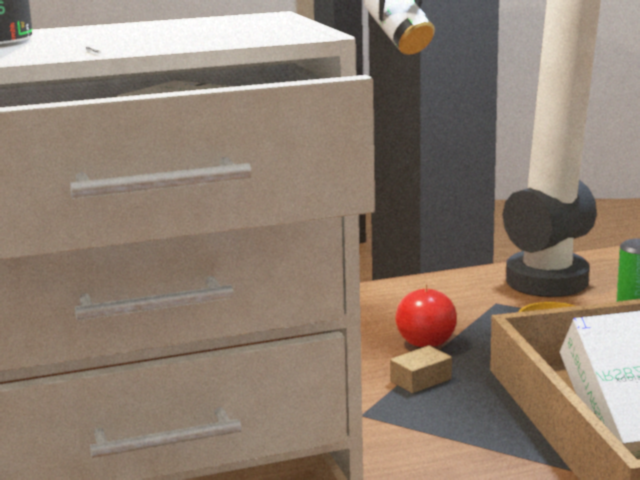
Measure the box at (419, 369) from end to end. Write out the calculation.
Physical span: about 8.0 cm
Edge pixels: (390, 379), (451, 359)
Span in pixels = sqrt((451 - 390)^2 + (379 - 359)^2) = 64 px
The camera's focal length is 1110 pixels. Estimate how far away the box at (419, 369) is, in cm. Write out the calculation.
Distance = focal length * physical span / span in pixels = 1110 * 8.0 / 64 = 138.8 cm
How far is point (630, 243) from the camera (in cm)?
144.9
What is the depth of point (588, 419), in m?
1.13
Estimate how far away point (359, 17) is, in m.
3.76
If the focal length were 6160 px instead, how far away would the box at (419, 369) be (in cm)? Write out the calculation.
Distance = focal length * physical span / span in pixels = 6160 * 8.0 / 64 = 770.0 cm
